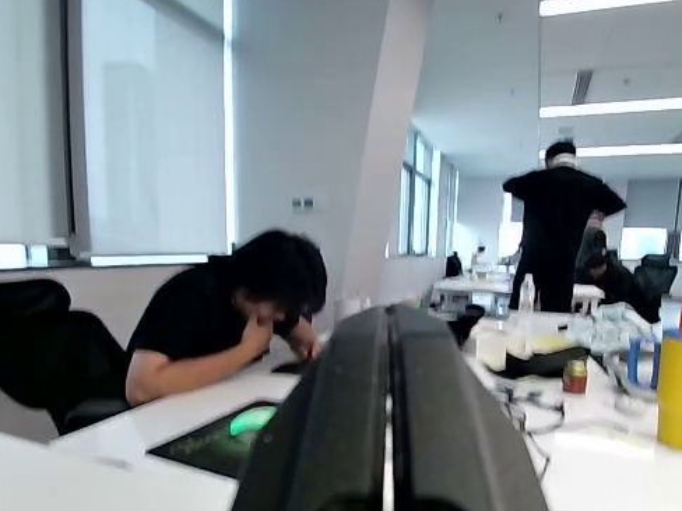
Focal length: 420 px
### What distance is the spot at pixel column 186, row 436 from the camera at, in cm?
73.4

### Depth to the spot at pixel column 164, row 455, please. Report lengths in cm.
66.4

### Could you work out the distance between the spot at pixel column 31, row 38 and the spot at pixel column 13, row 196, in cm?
64.3

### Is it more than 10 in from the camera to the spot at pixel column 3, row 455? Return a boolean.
True

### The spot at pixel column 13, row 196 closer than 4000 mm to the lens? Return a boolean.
True

